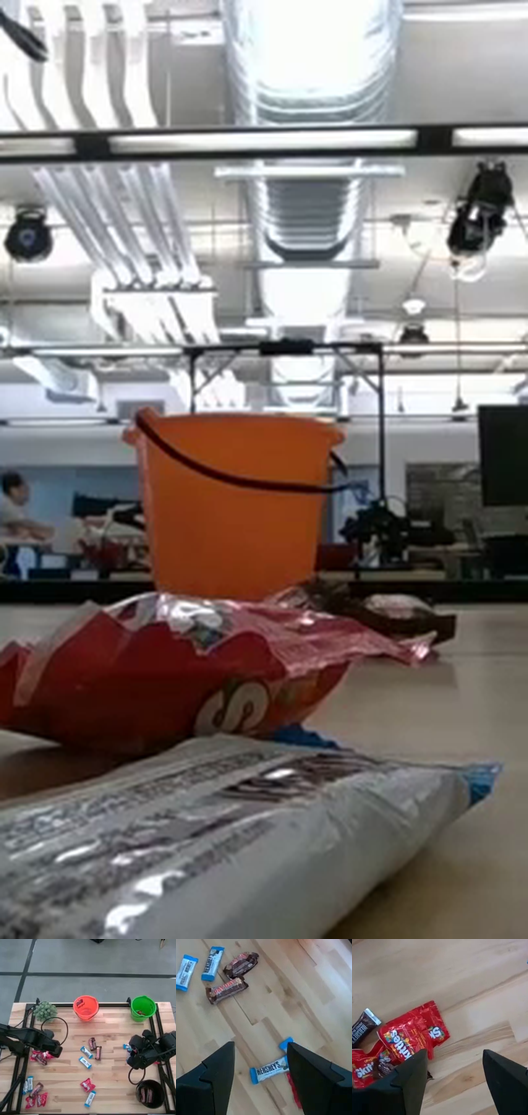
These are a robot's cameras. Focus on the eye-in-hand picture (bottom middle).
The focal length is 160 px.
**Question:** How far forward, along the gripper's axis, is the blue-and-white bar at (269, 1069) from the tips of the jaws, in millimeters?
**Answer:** Estimated 193 millimeters.

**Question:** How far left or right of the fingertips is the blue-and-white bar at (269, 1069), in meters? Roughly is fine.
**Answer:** Best guess: 0.03 meters to the right.

